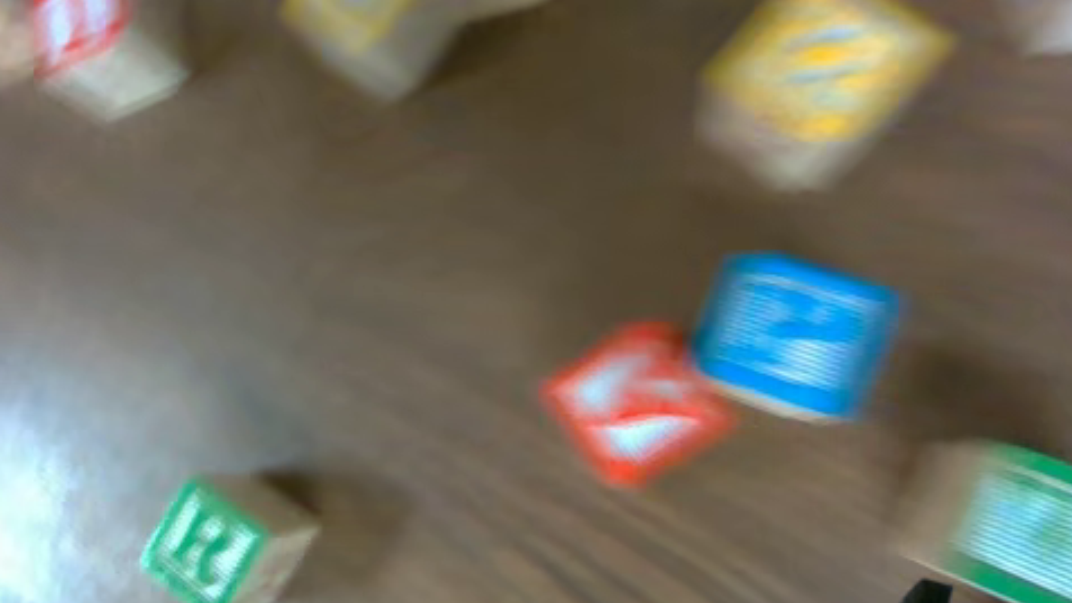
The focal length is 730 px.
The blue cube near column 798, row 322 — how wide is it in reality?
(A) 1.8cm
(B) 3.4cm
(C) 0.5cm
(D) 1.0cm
B
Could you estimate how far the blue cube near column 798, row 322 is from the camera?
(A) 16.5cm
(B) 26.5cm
A
